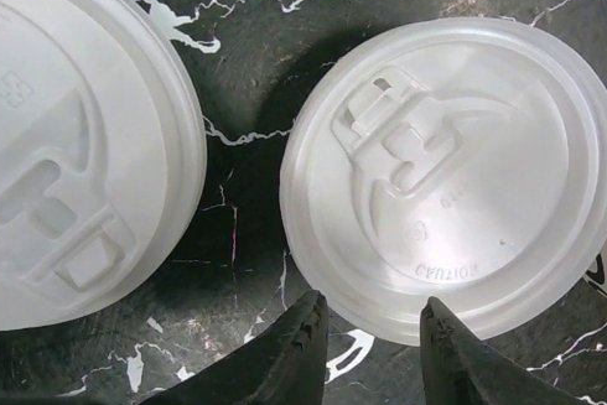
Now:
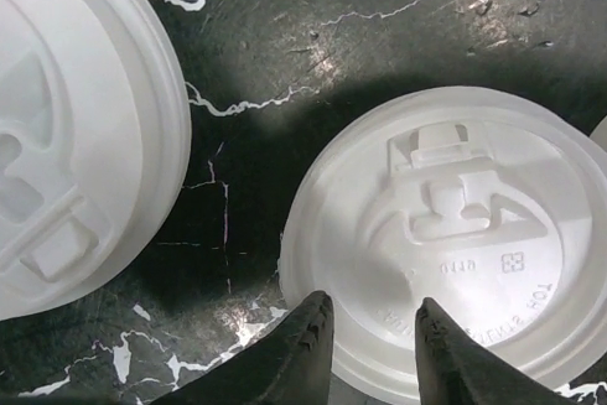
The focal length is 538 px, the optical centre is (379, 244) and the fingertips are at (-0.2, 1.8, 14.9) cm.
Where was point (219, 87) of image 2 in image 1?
[231, 119]
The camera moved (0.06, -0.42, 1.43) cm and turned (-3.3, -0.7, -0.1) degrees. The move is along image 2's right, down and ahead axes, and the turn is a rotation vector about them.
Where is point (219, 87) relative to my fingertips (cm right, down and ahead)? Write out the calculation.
Same point in image 1: (231, 119)
Lens distortion: small
With the camera's turn undone = (231, 119) rotated by (3.3, 0.7, 0.1) degrees = (236, 86)
Shift in x = 236 - 219 = 17 px
Pixels from centre = 236 - 379 = -143 px
Depth = (focal length * move right - pixels from centre * move ahead) / shift = (538 * 0.06 - (-143) * 1.43) / 17 = (32.28 - (-204.49)) / 17 = 236.77 / 17 = 13.9 cm
Right of the camera = (x - centre x) * depth / focal length = (219 - 379) * 13.9 / 538 = -4.1 cm
Down from the camera = (y - centre y) * depth / focal length = (87 - 244) * 13.9 / 538 = -4.1 cm
From the fingertips = (right, down, depth) - fingertips = (-4.1, -4.1, 13.9) - (-0.2, 1.8, 14.9) = (-3.9, -5.9, -1.0) cm
Would the fingertips close on that exact spot? no
